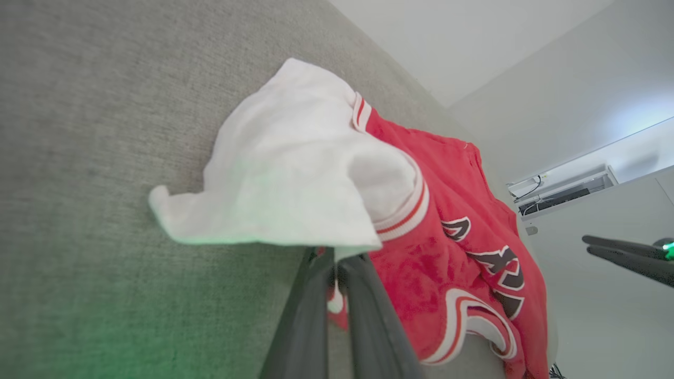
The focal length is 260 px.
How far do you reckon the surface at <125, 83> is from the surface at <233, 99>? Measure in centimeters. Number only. 4
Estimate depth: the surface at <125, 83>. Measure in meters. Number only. 0.10
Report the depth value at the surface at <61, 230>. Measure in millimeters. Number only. 75
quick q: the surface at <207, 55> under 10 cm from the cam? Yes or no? No
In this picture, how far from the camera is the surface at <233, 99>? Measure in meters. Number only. 0.13
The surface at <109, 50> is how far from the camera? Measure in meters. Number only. 0.10
